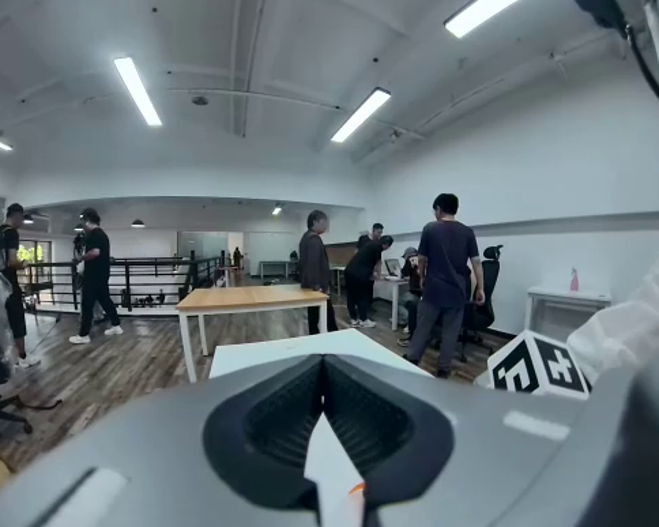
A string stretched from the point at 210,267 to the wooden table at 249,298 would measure 307.0 centimeters.
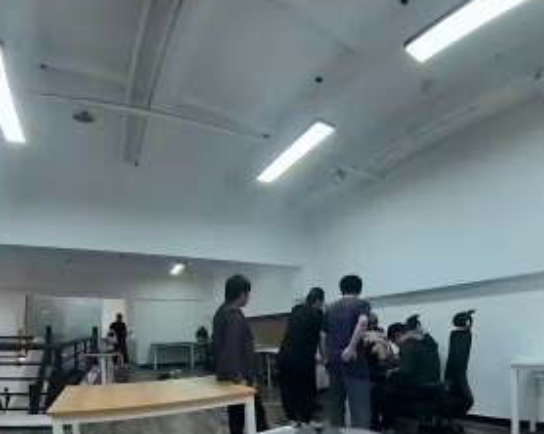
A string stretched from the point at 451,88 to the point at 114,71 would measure 294.2 centimeters.
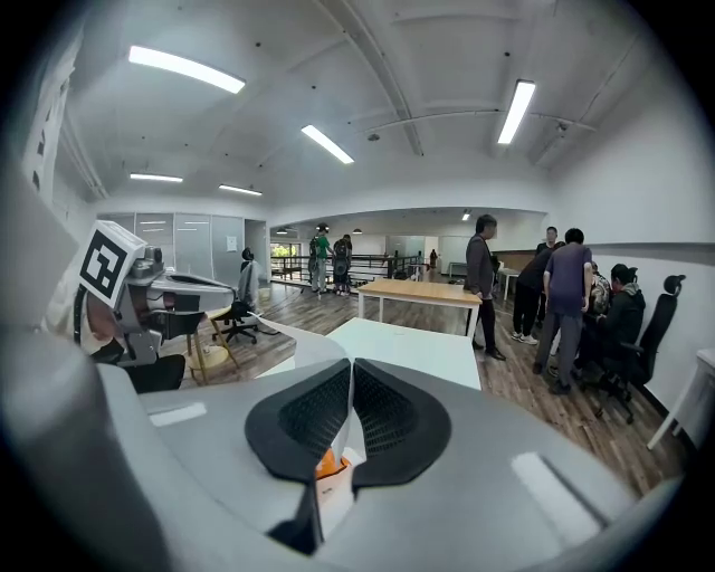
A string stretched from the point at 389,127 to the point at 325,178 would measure 204.3 centimeters.
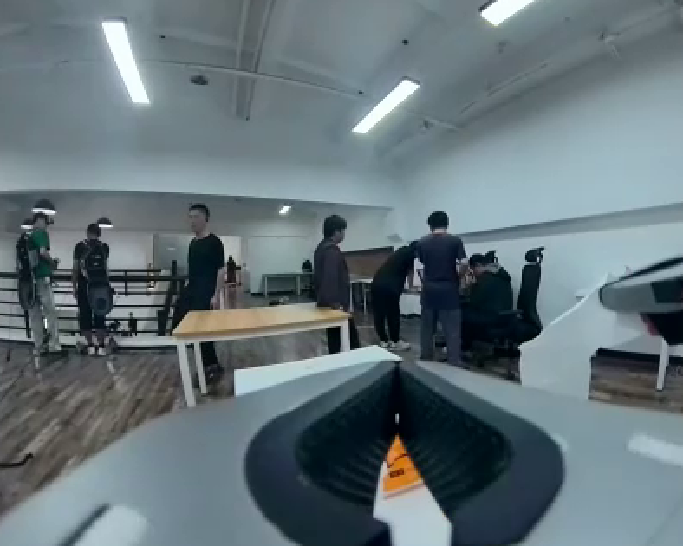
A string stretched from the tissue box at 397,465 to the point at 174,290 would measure 578.0 centimeters.
